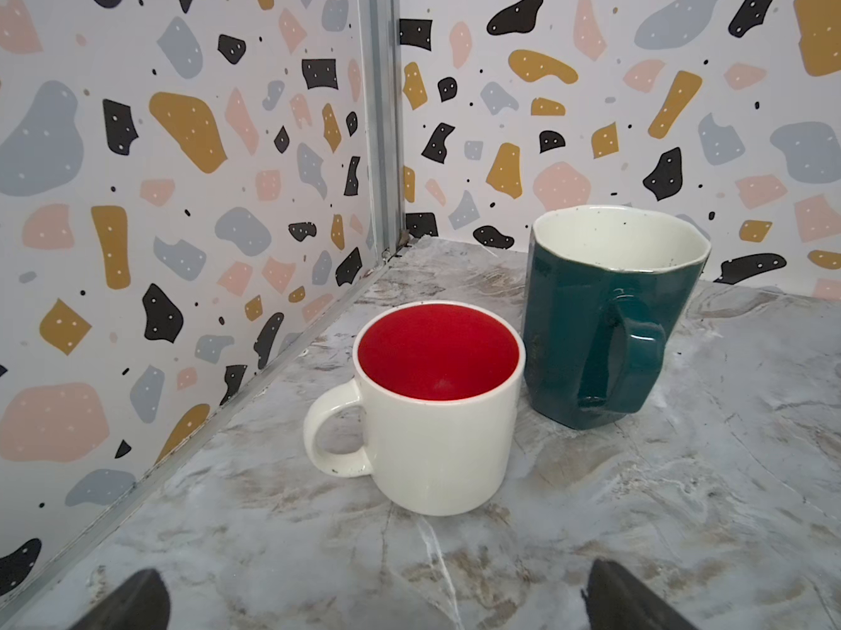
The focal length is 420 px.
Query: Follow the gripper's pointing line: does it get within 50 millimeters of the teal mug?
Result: no
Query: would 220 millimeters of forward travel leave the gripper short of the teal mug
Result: no
